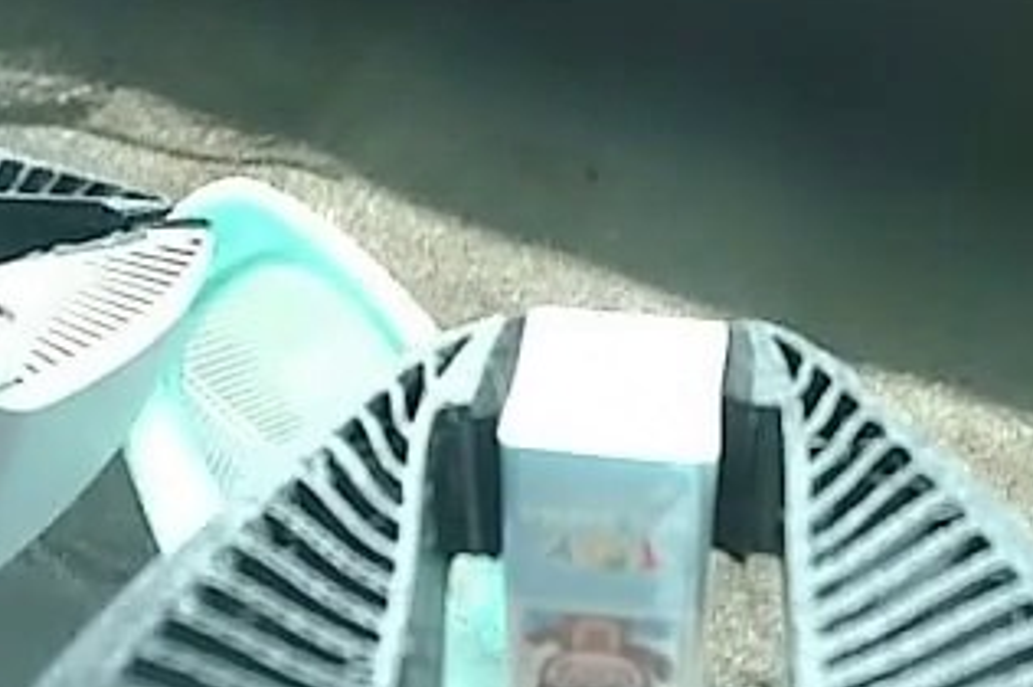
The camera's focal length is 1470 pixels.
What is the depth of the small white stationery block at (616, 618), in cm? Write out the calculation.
Physical span ≈ 1.6 cm
Endpoints: (504, 610), (699, 625)
Span in the image = √((699 - 504)² + (625 - 610)²) = 196 px
Depth = focal length · physical span / span in the image = 1470 · 1.6 / 196 = 12.0 cm
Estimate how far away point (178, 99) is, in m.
0.500
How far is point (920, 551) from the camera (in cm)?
9.9
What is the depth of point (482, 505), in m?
0.117
